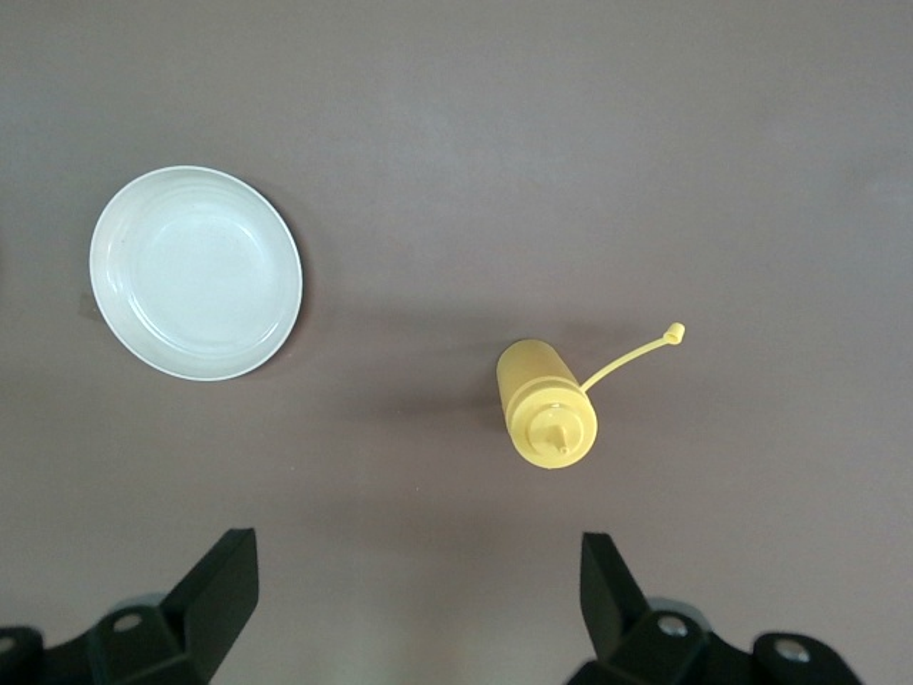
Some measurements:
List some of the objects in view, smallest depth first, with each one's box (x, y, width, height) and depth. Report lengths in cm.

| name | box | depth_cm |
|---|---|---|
| yellow squeeze bottle | [496, 323, 189, 147] | 38.0 |
| white plate | [90, 166, 212, 215] | 52.6 |

